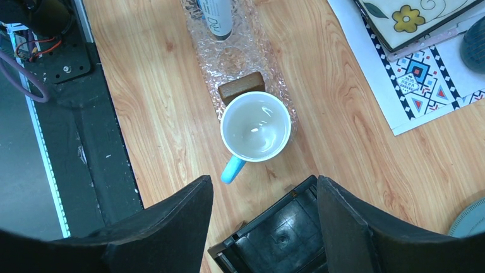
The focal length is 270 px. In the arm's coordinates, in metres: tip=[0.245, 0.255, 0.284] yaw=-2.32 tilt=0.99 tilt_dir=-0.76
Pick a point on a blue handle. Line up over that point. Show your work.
Blue handle: at (237, 163)
Spot straight below the gripper: (261, 182)
Offset right in the picture ≈ -0.027 m
Offset up in the picture ≈ 0.021 m
Picture right, in the arm's axes = (cos(yaw), sin(yaw)) = (cos(-2.32), sin(-2.32)) = (-0.681, -0.732)
Picture up, in the arm's axes = (-sin(yaw), cos(yaw)) = (0.732, -0.681)
Move = offset right × picture right + offset up × picture up = -0.027 × (-0.681, -0.732) + 0.021 × (0.732, -0.681) = (0.034, 0.005) m
Goal = tip + move = (0.245, 0.255) + (0.034, 0.005) = (0.279, 0.260) m
Distance to move = √(0.034² + 0.005²) = 0.034 m
Lined up already (within 0.02 m)? 0.034 ≥ 0.02, so no
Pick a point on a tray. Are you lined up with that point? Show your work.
Tray: at (270, 259)
Spot straight below the gripper: (261, 182)
Offset right in the picture ≈ 0.014 m
Offset up in the picture ≈ -0.114 m
Picture right, in the arm's axes = (cos(yaw), sin(yaw)) = (cos(-2.32), sin(-2.32)) = (-0.681, -0.732)
Picture up, in the arm's axes = (-sin(yaw), cos(yaw)) = (0.732, -0.681)
Move = offset right × picture right + offset up × picture up = 0.014 × (-0.681, -0.732) + (-0.114) × (0.732, -0.681) = (-0.093, 0.067) m
Goal = tip + move = (0.245, 0.255) + (-0.093, 0.067) = (0.152, 0.322) m
Distance to move = √((-0.093)² + 0.067²) = 0.115 m
Lined up (within 0.02 m)? 0.115 ≥ 0.02, so no
